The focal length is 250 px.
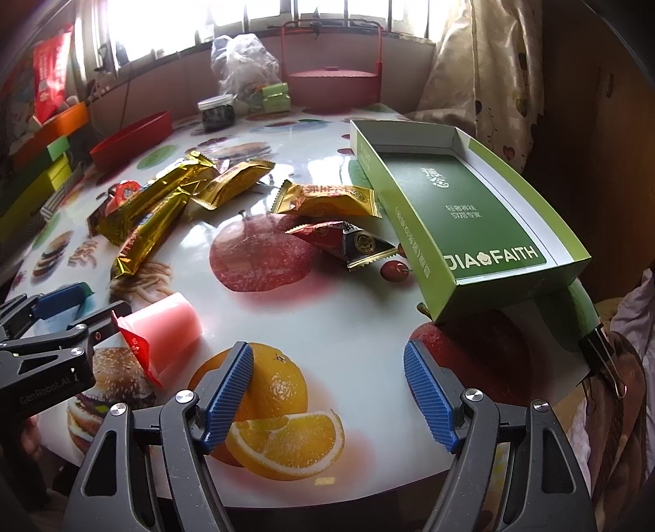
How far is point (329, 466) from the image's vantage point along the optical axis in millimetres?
88

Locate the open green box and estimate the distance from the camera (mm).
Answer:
(470, 205), 196 mm

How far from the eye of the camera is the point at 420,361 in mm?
95

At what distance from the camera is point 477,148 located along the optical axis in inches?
8.97

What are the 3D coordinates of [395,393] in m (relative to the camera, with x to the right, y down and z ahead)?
(0.033, 0.055, 0.108)

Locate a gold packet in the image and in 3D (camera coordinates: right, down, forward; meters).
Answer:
(328, 198), at (0.001, -0.058, 0.176)

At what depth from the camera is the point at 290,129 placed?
0.335 m

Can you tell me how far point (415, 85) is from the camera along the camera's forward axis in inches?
23.12

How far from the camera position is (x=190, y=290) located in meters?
0.149

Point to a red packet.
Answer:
(344, 243)

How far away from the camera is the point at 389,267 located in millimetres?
156

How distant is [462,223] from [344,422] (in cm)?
17.0

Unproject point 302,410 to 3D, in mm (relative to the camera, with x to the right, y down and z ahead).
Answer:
(-11, 61, 104)

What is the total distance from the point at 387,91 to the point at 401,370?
0.799 metres

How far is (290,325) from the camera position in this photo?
0.133 metres

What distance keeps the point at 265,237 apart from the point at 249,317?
66mm

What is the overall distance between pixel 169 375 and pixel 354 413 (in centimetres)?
10.0

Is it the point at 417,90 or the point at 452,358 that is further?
the point at 417,90

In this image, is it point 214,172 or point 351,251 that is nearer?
point 351,251

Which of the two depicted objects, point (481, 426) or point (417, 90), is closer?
point (481, 426)
